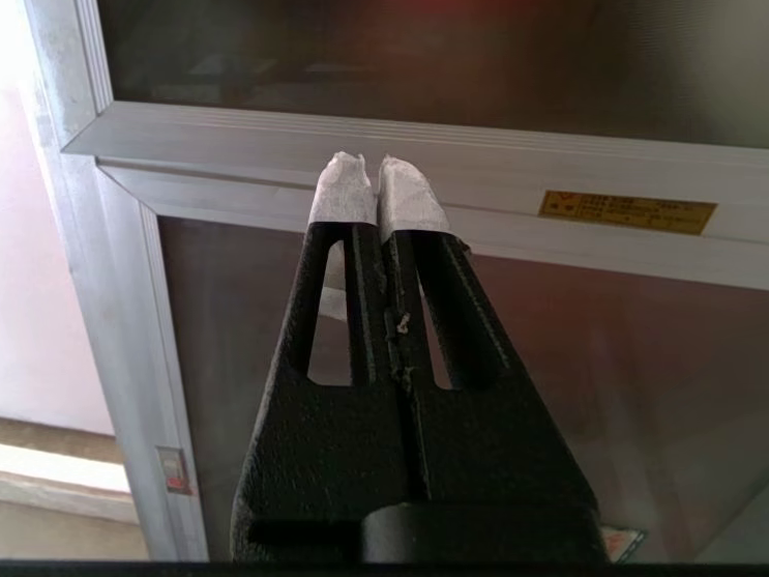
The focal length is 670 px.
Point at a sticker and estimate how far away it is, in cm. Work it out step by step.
Position in the image: (642, 212)
Edges: (542, 206), (708, 219)
Apparent size = √((708 - 542)² + (219 - 206)²) = 167 px
Real size ≈ 8.4 cm
Depth = focal length · real size / apparent size = 670 · 8.4 / 167 = 33.7 cm
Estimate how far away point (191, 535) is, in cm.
70.2
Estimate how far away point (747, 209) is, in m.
0.336
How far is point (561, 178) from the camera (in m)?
0.346
